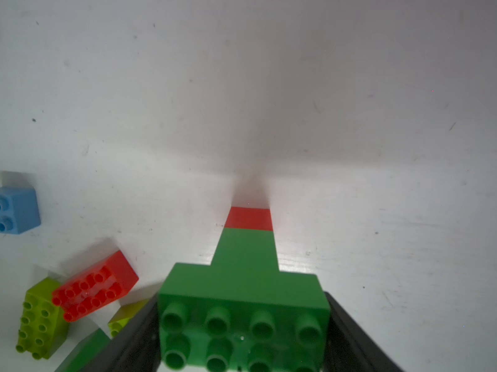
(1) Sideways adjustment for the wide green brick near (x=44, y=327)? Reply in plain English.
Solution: Estimate: 17.6 cm left.
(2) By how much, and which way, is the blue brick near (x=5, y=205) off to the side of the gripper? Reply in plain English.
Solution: Close to 18.4 cm left.
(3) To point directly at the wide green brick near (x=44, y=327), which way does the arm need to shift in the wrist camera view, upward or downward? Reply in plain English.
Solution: Move down in the image.
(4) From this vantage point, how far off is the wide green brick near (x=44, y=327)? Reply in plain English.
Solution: The wide green brick near (x=44, y=327) sits about 18.8 cm away.
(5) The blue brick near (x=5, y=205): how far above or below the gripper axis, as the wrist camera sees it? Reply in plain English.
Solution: 0.1 cm up.
